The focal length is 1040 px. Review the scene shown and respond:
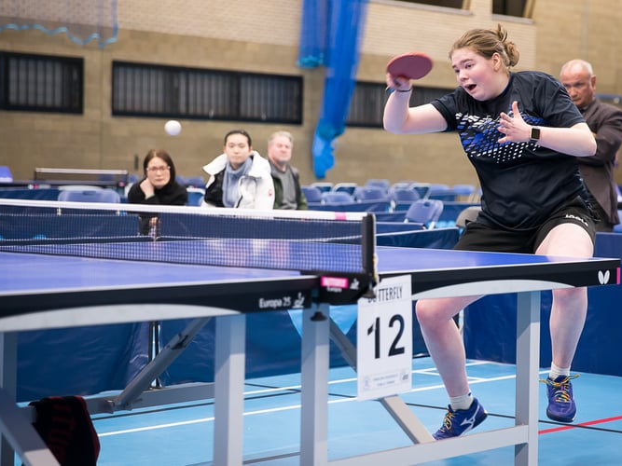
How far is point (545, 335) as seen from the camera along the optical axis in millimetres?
6357

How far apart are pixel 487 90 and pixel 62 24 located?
41.9 ft

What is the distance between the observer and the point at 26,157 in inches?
703

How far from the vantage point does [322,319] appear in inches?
104

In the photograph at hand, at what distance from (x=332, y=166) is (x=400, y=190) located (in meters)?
6.33

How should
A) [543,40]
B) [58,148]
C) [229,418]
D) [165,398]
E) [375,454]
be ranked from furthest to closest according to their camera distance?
[543,40] → [58,148] → [165,398] → [375,454] → [229,418]

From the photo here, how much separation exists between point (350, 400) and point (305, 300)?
296cm

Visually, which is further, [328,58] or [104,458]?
[328,58]

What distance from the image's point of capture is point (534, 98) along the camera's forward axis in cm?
380

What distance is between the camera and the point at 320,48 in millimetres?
20765

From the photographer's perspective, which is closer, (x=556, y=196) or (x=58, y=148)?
(x=556, y=196)

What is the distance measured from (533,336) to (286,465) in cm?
113

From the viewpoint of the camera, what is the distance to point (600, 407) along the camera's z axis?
5.18 metres

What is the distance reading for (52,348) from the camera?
517cm

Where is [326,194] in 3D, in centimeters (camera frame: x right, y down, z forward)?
(20, -50, 1336)

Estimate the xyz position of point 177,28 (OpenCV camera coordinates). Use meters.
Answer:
(-2.48, -3.81, 19.35)

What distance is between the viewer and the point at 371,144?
72.9 feet

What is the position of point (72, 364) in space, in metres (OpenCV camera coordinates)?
(-1.20, 0.67, 5.24)

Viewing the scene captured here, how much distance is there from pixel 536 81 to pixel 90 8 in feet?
42.1

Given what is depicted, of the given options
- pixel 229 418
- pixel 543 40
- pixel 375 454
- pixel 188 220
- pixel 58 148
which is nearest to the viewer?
pixel 229 418

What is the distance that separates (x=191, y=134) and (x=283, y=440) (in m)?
15.6

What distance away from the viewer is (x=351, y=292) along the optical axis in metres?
2.49

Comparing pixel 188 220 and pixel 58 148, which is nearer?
pixel 188 220
